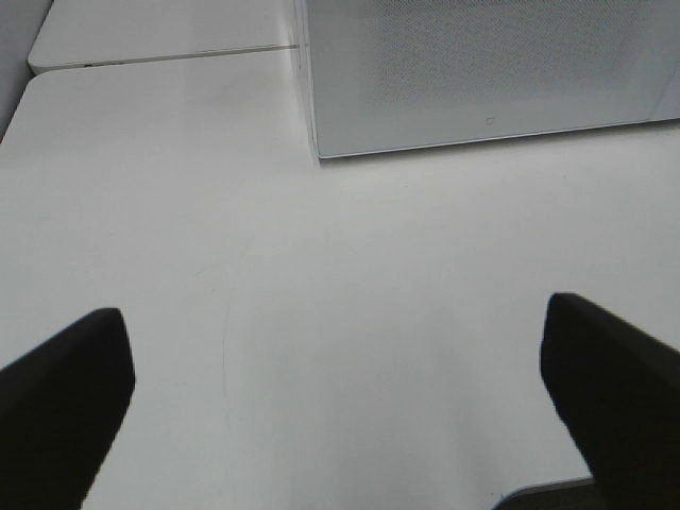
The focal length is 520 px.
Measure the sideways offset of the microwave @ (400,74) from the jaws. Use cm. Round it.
6 centimetres right
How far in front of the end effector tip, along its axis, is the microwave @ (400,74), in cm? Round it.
39 centimetres
